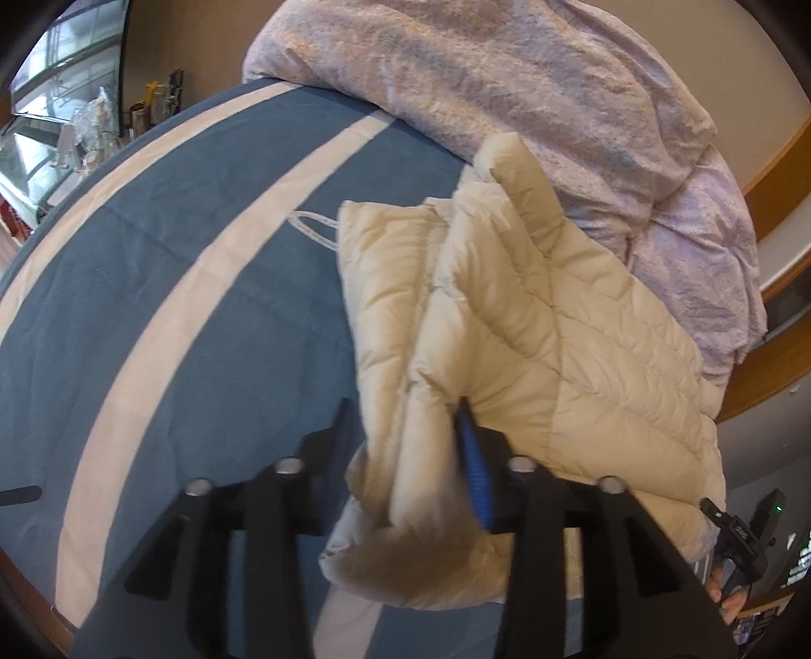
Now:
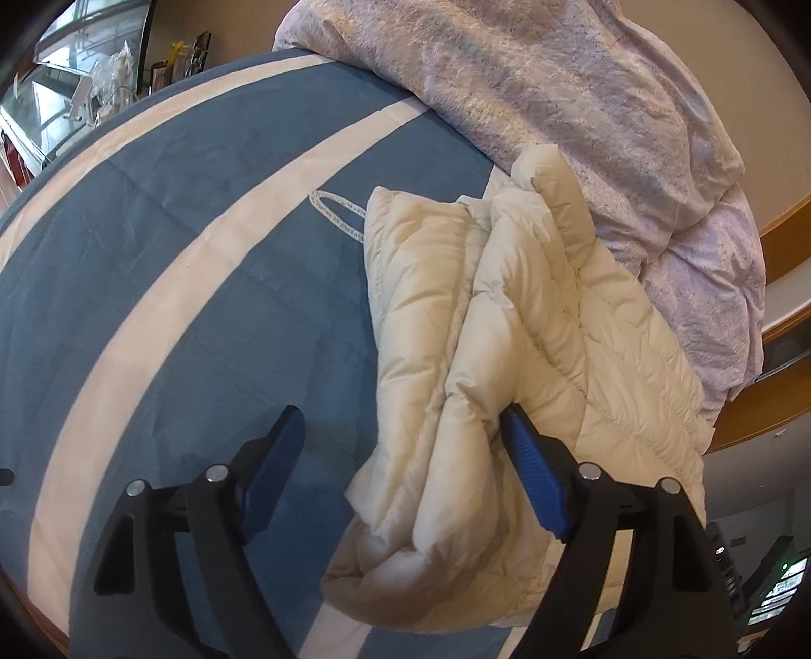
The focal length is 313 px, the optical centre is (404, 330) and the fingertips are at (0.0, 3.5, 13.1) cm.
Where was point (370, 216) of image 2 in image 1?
[341, 229]
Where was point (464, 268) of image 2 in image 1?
[425, 265]
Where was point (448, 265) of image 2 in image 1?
[408, 264]
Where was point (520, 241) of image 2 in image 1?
[472, 234]
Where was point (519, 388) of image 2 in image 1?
[475, 374]
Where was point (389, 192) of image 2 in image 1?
[355, 205]
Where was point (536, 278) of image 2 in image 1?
[489, 268]
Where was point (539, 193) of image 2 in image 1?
[499, 183]
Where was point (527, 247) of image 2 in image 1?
[479, 239]
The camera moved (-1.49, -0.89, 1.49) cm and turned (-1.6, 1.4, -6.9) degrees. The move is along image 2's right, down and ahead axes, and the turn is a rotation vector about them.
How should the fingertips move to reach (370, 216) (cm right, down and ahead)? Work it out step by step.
Same point in image 1: (341, 229)
Lens distortion: small
Without the rotation = (341, 229) rotated by (1.6, -1.4, 6.9) degrees = (346, 211)
Disparity in x = 346 − 370 = -24 px
Pixels from centre = 346 − 404 = -58 px
Depth = (focal length × move right − pixels from centre × move ahead) / disparity = (313 × (-1.49) − (-58) × 1.49) / (-24) = (-466.37 − (-86.42)) / (-24) = -379.95 / (-24) = 15.8 cm
Right of the camera ≈ -1.8 cm
Down from the camera ≈ -6.1 cm
From the fingertips = (right, down, depth) − fingertips = (-1.8, -6.1, 15.8) − (0.0, 3.5, 13.1) = (-1.8, -9.6, 2.7) cm
Would the fingertips close on that exact spot? no
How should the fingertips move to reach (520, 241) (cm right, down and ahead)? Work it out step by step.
Same point in image 1: (472, 234)
Lens distortion: too large to triangulate
Depth ≈ 13.8 cm
Right of the camera ≈ 5.6 cm
Down from the camera ≈ -4.3 cm
From the fingertips = (right, down, depth) − fingertips = (5.6, -4.3, 13.8) − (0.0, 3.5, 13.1) = (5.6, -7.8, 0.7) cm
Would the fingertips close on that exact spot? no
